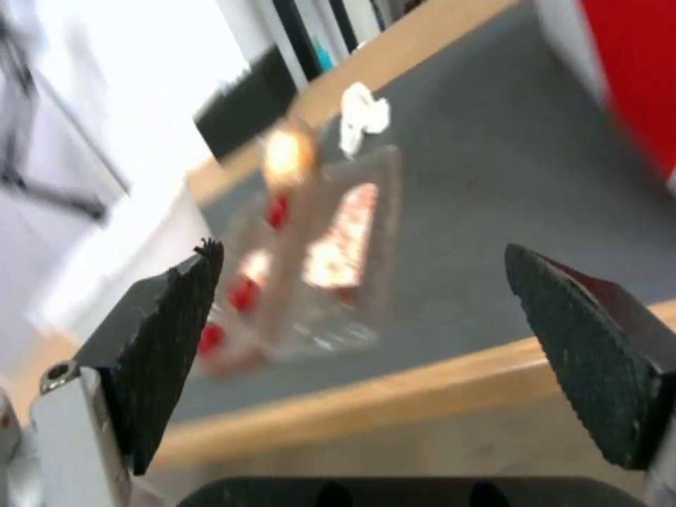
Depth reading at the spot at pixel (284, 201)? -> 0.424 m
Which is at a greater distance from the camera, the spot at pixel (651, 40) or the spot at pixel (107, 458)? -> the spot at pixel (651, 40)
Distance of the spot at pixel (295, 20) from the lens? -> 0.926 m
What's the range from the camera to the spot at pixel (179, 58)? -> 0.869 m
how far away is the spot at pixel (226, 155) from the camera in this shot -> 0.802 m
